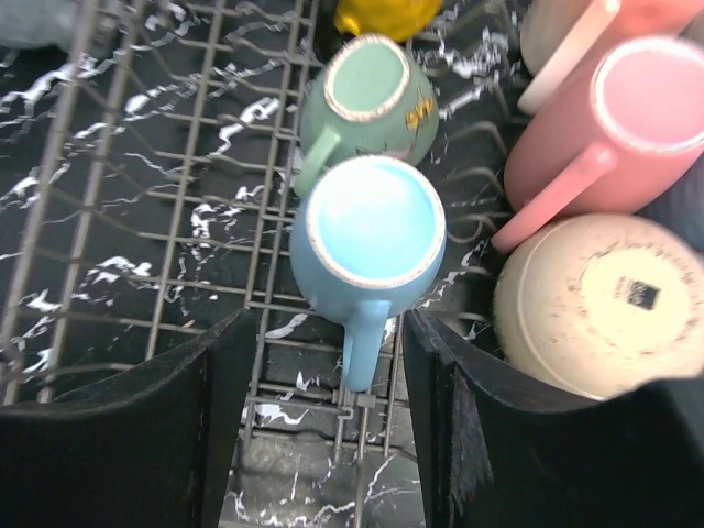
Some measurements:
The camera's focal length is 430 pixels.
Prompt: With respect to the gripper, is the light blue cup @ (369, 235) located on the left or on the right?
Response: right

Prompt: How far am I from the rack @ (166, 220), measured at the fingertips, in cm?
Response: 19.9

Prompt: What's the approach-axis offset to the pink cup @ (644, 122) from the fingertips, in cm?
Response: 8.5

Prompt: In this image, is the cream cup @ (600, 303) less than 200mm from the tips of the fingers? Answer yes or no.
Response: yes

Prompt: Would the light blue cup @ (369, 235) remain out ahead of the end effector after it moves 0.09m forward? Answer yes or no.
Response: no

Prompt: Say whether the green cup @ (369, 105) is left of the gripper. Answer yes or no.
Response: no

